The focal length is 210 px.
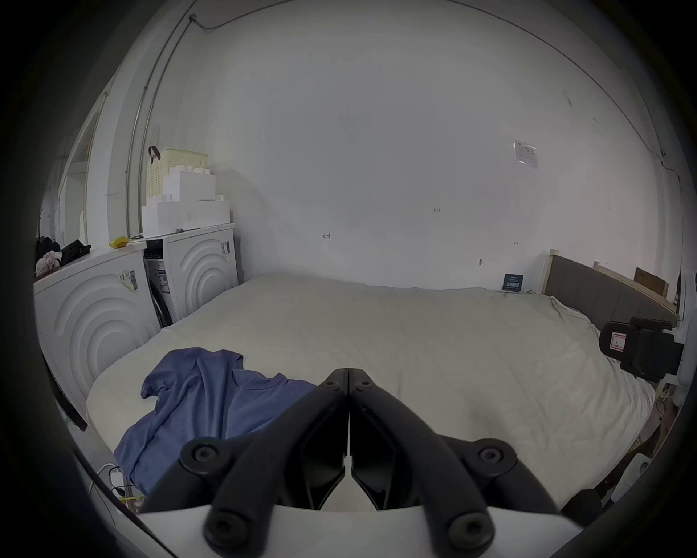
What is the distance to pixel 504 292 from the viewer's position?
108.3cm

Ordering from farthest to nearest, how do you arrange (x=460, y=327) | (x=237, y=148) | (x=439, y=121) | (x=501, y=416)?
(x=237, y=148)
(x=439, y=121)
(x=460, y=327)
(x=501, y=416)

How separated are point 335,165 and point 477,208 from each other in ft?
2.952

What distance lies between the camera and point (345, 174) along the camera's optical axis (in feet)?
3.629

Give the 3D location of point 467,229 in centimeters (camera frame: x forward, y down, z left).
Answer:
(110.8, -30.9, -72.3)

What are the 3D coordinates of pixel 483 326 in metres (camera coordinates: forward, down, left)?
(0.722, 0.191, -0.555)

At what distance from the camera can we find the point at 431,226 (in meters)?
1.136

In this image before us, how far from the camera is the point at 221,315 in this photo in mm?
720

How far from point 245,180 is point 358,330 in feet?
3.985

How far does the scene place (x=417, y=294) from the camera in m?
1.057

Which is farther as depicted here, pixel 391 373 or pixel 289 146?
pixel 289 146

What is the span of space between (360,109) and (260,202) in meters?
0.869

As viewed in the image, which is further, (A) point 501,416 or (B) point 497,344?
(B) point 497,344

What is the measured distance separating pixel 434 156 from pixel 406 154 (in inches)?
6.77

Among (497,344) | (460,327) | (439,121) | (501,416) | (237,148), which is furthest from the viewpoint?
(237,148)

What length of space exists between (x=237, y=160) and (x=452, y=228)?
148.9cm

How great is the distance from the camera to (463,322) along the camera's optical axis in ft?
2.498

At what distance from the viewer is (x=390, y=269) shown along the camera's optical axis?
1241 millimetres

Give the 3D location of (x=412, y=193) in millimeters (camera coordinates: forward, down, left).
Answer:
(1092, -502, -366)

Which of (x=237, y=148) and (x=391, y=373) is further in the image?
(x=237, y=148)

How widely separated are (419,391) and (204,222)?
1.248m

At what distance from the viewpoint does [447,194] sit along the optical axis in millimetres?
1065

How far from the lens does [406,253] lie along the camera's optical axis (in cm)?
120.2
